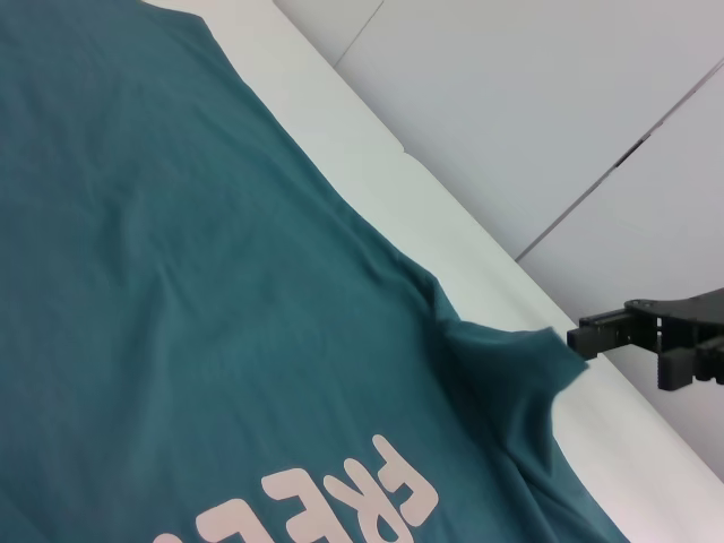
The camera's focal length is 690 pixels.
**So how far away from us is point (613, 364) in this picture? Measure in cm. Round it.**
85

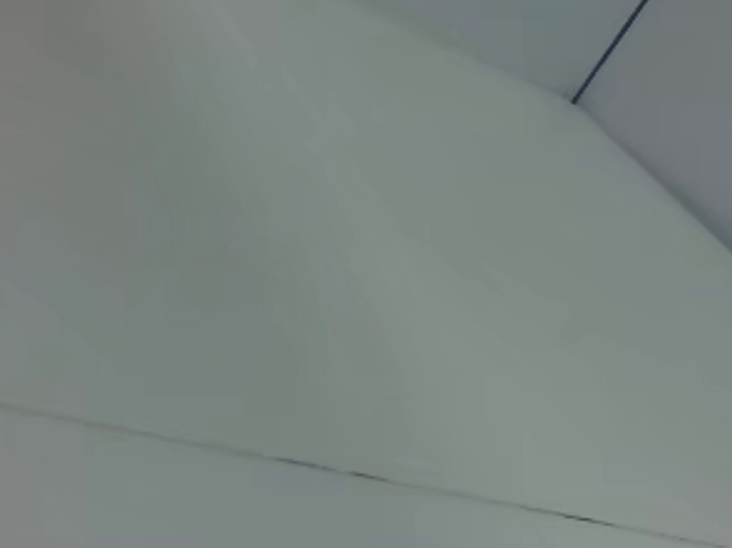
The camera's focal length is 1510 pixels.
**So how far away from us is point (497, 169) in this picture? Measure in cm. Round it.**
94

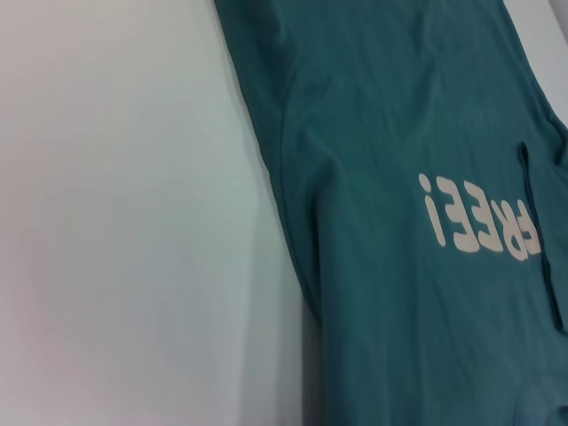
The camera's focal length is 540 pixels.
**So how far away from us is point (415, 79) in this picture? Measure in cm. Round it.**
41

